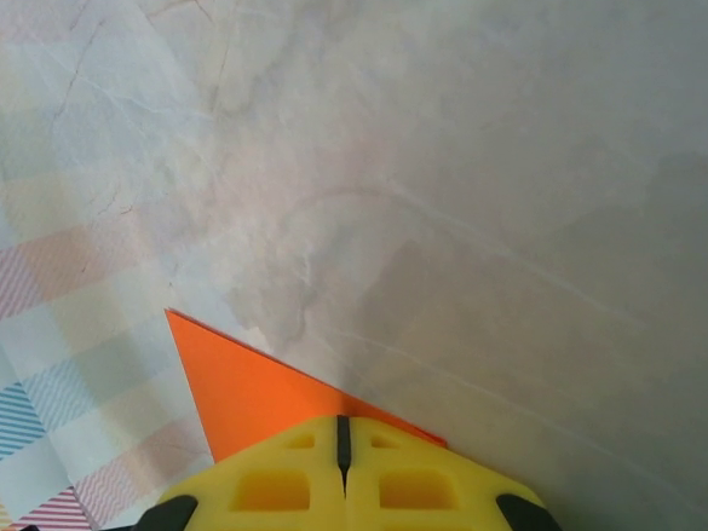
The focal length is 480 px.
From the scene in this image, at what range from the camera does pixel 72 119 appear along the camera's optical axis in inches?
5.20

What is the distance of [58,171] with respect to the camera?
158 mm

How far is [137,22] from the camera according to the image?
9.0cm

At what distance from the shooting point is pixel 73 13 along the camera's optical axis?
0.108m

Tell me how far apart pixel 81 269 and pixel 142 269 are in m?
0.066

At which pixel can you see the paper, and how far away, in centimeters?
(253,390), 11.8 centimeters

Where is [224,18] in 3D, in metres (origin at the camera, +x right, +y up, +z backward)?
(-0.020, 0.039, -0.073)

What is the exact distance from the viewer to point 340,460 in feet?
0.235

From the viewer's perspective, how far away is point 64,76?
12.4 cm

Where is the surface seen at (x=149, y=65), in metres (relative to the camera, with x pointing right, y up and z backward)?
(-0.041, 0.040, -0.093)

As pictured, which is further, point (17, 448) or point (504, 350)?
point (17, 448)

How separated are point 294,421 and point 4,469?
725mm

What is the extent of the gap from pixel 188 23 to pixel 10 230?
0.791ft

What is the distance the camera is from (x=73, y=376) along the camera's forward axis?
0.297m

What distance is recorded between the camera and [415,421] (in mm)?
80

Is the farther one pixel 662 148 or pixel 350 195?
pixel 350 195

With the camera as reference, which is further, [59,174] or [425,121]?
[59,174]

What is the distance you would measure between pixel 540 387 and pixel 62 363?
13.06 inches
